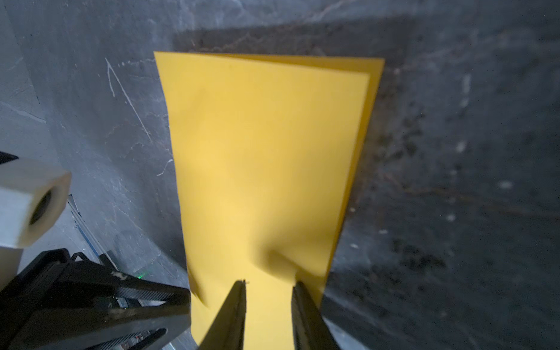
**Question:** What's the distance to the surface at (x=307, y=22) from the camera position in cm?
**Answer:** ~6.0 cm

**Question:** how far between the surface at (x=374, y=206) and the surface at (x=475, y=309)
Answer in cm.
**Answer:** ~3.6 cm

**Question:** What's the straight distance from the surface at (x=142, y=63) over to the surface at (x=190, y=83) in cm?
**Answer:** ~5.2 cm

